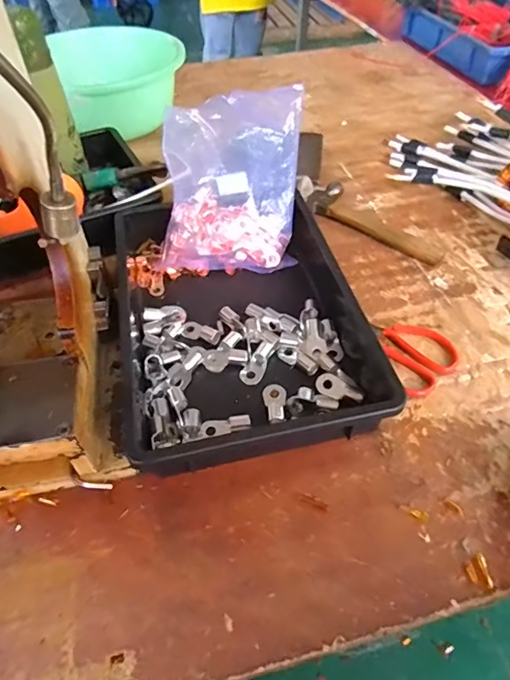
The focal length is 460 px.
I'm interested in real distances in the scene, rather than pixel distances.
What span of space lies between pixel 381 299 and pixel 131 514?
1.234ft

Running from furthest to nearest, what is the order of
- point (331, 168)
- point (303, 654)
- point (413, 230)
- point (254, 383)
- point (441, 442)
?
1. point (331, 168)
2. point (413, 230)
3. point (254, 383)
4. point (441, 442)
5. point (303, 654)

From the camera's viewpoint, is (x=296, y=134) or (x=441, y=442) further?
(x=296, y=134)

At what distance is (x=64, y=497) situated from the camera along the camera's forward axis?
0.419 m

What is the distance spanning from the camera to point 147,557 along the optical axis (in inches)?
15.03

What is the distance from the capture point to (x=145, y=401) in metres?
0.461

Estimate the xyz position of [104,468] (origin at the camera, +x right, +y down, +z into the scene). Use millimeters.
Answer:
(-137, 117, 422)

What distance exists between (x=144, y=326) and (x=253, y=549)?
0.888 feet

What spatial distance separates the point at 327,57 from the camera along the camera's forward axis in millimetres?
1151

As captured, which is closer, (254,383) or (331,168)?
(254,383)

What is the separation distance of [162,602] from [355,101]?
99.6 centimetres

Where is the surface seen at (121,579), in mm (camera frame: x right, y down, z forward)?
(-107, 192, 371)

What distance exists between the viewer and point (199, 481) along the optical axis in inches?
16.89

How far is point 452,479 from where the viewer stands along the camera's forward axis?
0.422 metres

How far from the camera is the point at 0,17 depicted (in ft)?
1.141

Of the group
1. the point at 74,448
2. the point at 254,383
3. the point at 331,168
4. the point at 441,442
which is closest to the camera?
the point at 74,448

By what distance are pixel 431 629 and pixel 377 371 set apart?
803 millimetres

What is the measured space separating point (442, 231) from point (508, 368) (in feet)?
0.820

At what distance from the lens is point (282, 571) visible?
37.4 cm

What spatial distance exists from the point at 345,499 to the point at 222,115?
1.544 feet

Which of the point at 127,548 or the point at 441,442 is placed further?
the point at 441,442

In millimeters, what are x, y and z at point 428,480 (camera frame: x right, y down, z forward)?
(158, 128, 421)

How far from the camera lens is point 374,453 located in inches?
17.28
